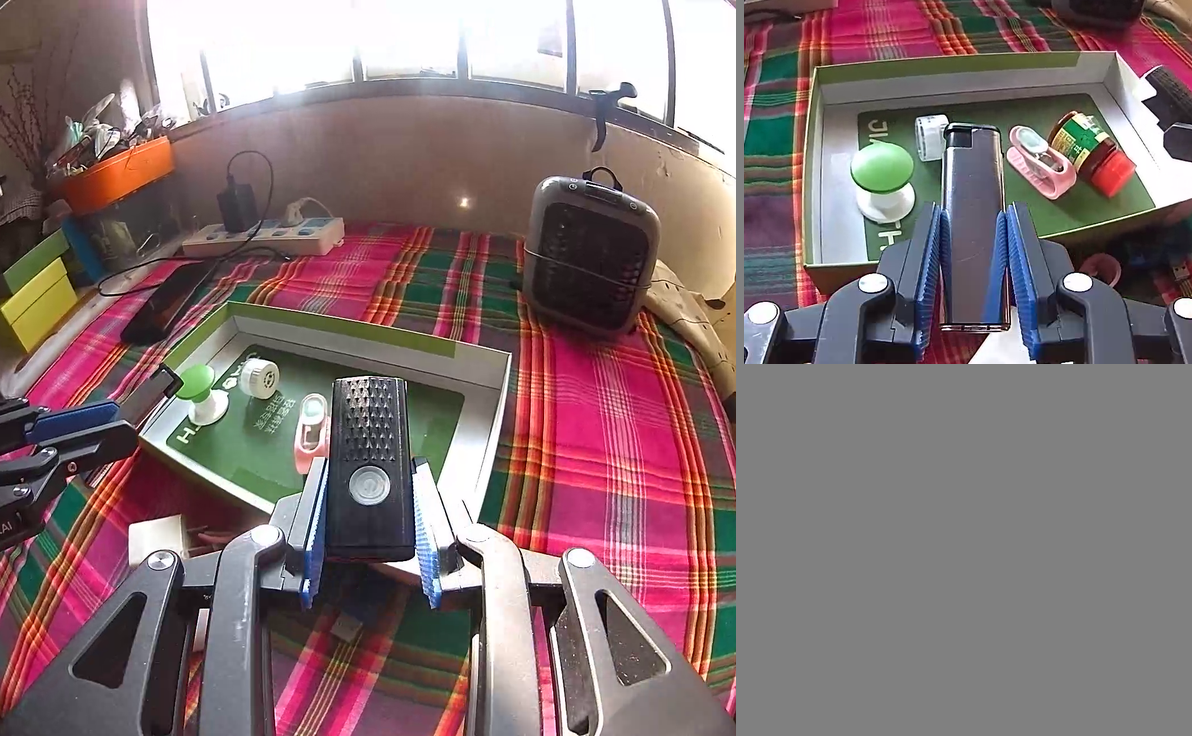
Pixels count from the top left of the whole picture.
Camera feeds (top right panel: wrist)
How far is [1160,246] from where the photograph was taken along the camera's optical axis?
0.649 feet

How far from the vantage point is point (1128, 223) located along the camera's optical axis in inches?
7.37

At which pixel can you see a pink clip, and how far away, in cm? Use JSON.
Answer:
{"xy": [1039, 162], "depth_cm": 21.5}

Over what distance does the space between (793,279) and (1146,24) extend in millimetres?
483

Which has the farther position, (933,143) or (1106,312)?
(933,143)

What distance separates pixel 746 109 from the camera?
237mm

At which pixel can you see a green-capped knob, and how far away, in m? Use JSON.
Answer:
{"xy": [883, 173], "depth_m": 0.182}

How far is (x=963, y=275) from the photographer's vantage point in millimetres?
111

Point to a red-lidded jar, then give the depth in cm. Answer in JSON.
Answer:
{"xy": [1092, 147], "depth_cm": 21.6}

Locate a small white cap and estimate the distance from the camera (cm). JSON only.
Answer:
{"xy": [931, 135], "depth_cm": 21.3}

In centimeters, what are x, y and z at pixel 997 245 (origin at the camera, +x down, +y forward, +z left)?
(2.1, 11.6, -1.0)

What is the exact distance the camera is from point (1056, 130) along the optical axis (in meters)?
0.23

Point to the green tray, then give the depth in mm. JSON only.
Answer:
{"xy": [971, 63], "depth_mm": 254}

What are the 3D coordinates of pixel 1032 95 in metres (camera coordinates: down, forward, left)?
(-0.068, 0.282, -0.052)

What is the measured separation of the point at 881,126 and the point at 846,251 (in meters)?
0.10

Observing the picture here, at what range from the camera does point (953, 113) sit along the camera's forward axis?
0.852 feet

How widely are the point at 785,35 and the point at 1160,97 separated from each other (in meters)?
0.32

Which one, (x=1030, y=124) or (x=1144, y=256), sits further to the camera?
(x=1030, y=124)

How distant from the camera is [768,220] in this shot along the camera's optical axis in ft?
0.63

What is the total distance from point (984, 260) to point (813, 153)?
131 millimetres

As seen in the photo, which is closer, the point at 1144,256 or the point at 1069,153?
the point at 1144,256

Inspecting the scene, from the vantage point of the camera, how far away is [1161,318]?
2.82 inches

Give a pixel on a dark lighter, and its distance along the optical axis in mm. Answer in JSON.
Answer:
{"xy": [972, 191], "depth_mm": 126}
